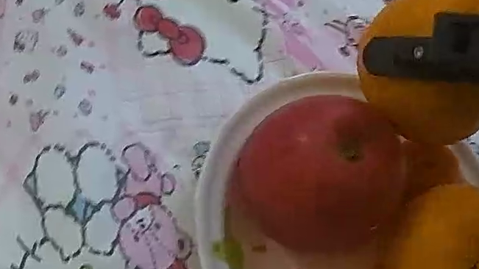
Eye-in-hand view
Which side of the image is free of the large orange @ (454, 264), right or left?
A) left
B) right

A)

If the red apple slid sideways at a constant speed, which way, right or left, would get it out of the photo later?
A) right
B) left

B)

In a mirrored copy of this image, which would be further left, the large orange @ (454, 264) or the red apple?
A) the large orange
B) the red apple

A)

